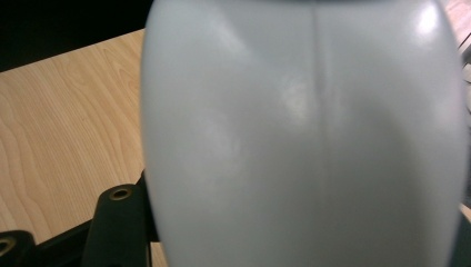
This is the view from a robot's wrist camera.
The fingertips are 16.6 cm off the table.
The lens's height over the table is 25.7 cm.
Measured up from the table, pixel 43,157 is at 0.0 cm.
